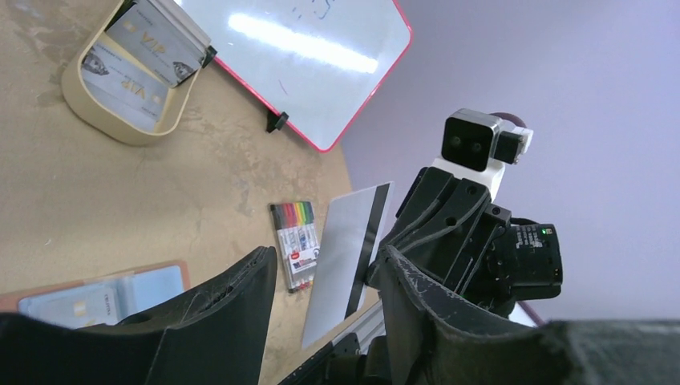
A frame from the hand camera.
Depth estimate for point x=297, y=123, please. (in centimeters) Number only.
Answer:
60.5
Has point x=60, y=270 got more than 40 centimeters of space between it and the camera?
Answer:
Nope.
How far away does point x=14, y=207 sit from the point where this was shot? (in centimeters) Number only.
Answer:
27.6
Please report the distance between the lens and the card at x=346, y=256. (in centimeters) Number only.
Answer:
17.4
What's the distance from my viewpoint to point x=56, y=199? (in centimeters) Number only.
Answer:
30.1
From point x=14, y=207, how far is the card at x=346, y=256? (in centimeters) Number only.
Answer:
28.7
